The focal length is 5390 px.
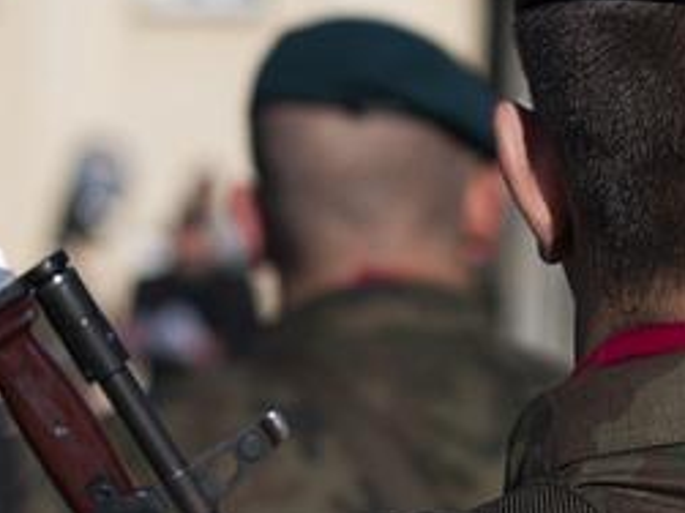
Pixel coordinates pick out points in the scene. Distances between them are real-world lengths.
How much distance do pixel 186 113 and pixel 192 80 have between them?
28 cm

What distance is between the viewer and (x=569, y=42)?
11.0 ft

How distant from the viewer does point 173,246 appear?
2511 centimetres

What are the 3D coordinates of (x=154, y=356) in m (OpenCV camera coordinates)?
(-0.71, 0.38, 20.41)

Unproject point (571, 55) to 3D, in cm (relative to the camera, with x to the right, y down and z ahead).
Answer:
(14, -13, 336)

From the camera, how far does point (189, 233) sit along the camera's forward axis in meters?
23.5

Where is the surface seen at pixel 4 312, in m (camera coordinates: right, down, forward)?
(-0.27, 0.05, 4.37)

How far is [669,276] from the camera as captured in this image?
3.34m

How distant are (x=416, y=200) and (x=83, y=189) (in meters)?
12.0

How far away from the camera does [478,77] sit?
6.86 metres

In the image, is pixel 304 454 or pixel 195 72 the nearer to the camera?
pixel 304 454

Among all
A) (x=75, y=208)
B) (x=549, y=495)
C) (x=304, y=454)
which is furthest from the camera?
(x=75, y=208)

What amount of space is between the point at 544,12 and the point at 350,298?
2.99m

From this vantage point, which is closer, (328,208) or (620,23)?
(620,23)

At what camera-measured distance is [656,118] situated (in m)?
3.31

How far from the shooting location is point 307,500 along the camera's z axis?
19.7 feet

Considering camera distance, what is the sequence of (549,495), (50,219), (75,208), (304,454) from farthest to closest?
(50,219) > (75,208) > (304,454) > (549,495)

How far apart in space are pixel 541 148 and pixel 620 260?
0.13 metres

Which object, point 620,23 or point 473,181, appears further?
point 473,181

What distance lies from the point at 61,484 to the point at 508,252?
14.2 meters

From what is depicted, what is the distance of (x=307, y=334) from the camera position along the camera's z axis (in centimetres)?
633

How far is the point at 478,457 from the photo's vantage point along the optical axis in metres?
6.21

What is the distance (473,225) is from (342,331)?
44cm
